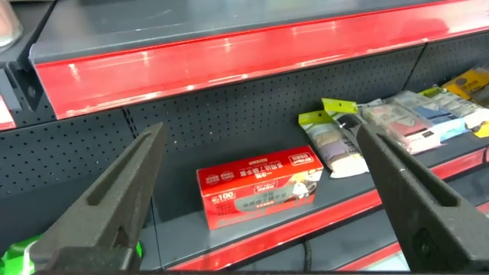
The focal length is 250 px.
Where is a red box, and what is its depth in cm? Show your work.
Location: (255, 186)
Edges: (203, 200), (321, 173)
Span in pixels = sqrt((321 - 203)**2 + (200 - 173)**2) = 121 px
Real span ~ 23.2 cm
Depth = focal length * real span / span in pixels = 250 * 23.2 / 121 = 47.9 cm
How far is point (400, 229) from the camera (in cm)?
9.6
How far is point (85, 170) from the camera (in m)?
0.631
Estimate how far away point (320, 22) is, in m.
0.231
